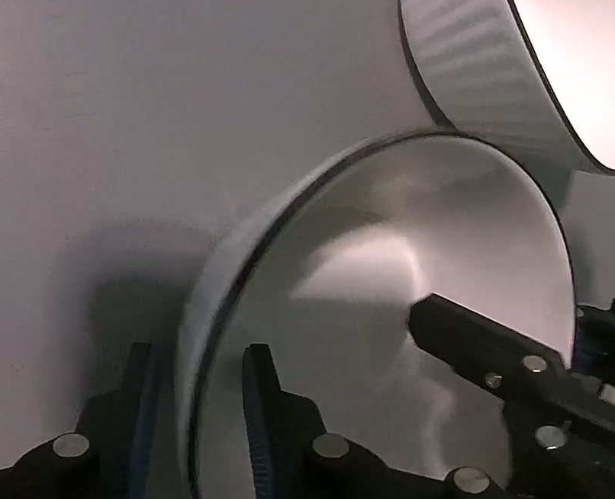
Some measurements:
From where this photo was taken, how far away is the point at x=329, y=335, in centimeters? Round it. 13 centimeters
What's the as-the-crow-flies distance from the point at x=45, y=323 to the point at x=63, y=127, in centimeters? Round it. 5 centimeters
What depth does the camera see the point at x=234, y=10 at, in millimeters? 119 millimeters
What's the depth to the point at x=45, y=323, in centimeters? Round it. 10 centimeters
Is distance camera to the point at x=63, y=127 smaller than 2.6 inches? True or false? false
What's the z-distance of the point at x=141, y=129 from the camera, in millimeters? 109 millimeters
